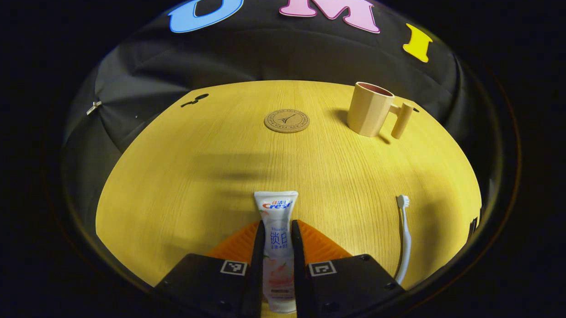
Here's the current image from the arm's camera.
The distance between the lens and the round cork coaster near (286, 120) is 11.3 in.
For the white toothpaste tube near (277, 209) versus the yellow wooden desktop near (184, 177), the deeper object is the yellow wooden desktop.
From the lens, the beige cup near (370, 108) is about 8.5 in away.
The camera depth at the surface at (250, 198) is 6.6 in.
As the crow flies, the round cork coaster near (286, 120) to the white toothpaste tube near (277, 209) is 8.2 in.
